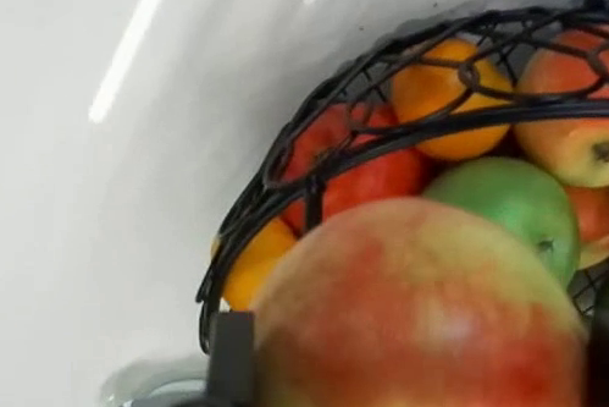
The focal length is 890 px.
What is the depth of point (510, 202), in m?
0.360
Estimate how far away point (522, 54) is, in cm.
40.0
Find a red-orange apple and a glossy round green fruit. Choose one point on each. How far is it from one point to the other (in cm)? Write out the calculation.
Red-orange apple: at (420, 330), depth ~ 15.0 cm
Glossy round green fruit: at (507, 190), depth ~ 36.2 cm
Difference in the image plane ~ 8.6 cm
Depth difference = 36.2 - 15.0 = 21.2 cm
Distance = sqrt(difference in the image plane**2 + depth difference**2) = sqrt(8.6**2 + 21.2**2) = 22.9 cm
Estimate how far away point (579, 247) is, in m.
0.379
